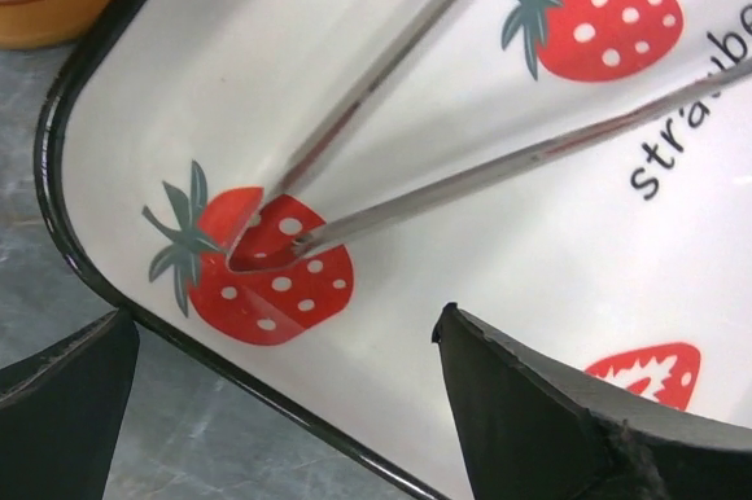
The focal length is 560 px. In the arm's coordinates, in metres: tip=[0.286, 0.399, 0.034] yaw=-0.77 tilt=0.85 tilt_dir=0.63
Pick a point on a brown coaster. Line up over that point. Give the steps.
Brown coaster: at (42, 22)
Where the gripper would land: (275, 311)
Offset right in the image: about -0.063 m
Offset up in the image: about 0.079 m
Image right, in the arm's axes = (cos(yaw), sin(yaw)) = (cos(-0.77), sin(-0.77)) = (0.718, -0.696)
Image up, in the arm's axes = (-sin(yaw), cos(yaw)) = (0.696, 0.718)
Move = offset right * image right + offset up * image up = -0.063 * (0.718, -0.696) + 0.079 * (0.696, 0.718) = (0.010, 0.101) m
Goal = tip + move = (0.286, 0.399) + (0.010, 0.101) = (0.296, 0.500) m
Length of the move = sqrt(0.010^2 + 0.101^2) = 0.101 m
Lined up before moving (within 0.02 m)? 0.101 >= 0.02, so no
